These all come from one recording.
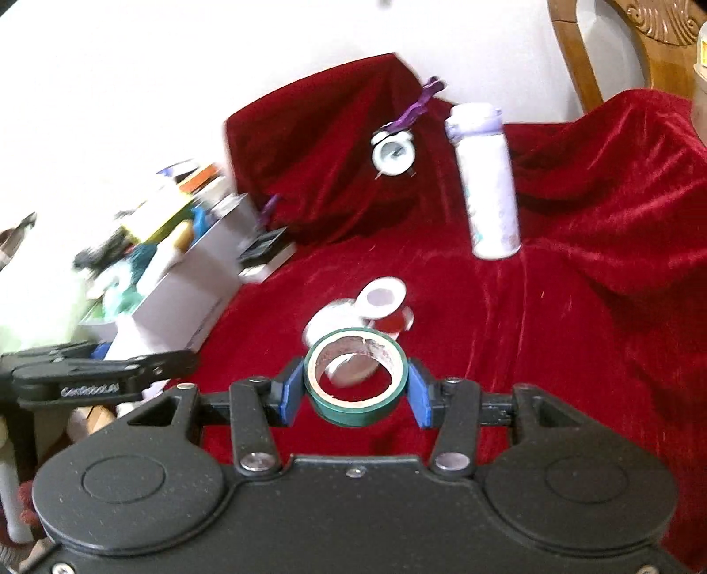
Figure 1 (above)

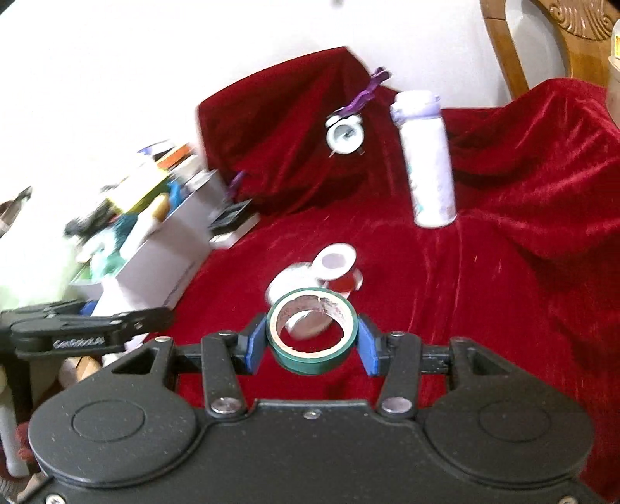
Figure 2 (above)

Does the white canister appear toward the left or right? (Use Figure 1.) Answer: right
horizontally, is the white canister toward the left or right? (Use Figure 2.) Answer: right
